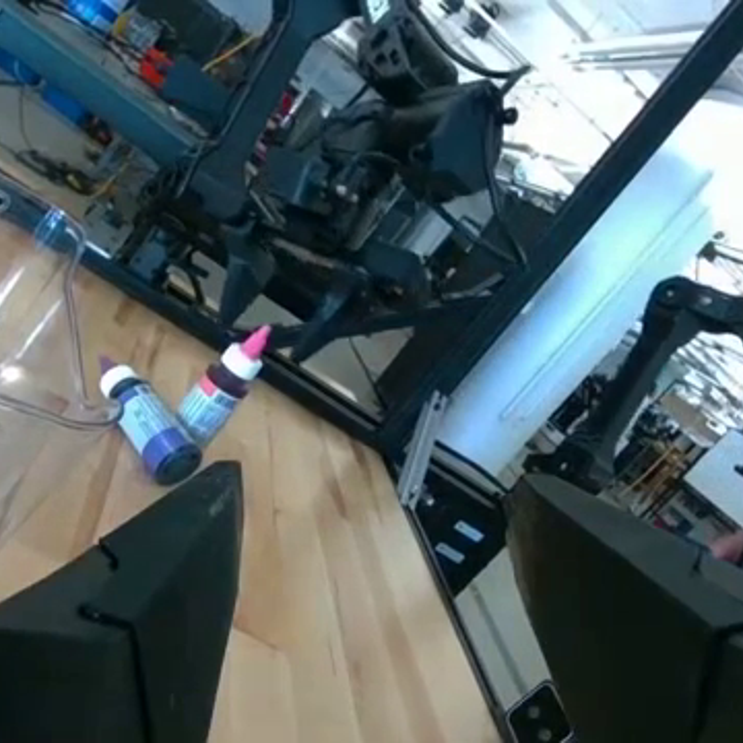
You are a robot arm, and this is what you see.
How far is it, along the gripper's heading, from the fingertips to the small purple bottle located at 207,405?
Looks like 0.344 metres.

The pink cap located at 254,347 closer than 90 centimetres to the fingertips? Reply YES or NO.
YES

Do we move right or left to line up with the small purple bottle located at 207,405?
Left.

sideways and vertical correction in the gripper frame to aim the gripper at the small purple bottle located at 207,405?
It's 0.092 metres to the left and 0.124 metres down in the gripper's frame.

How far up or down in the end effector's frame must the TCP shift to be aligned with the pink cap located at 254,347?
The up/down move of the end effector in its own frame that lines it up with the pink cap located at 254,347 is 0.084 metres down.

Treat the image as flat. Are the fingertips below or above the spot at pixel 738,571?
The fingertips appear above the spot at pixel 738,571 in the image.

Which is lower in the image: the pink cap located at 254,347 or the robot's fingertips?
In the image, the robot's fingertips appear lower than the pink cap located at 254,347.

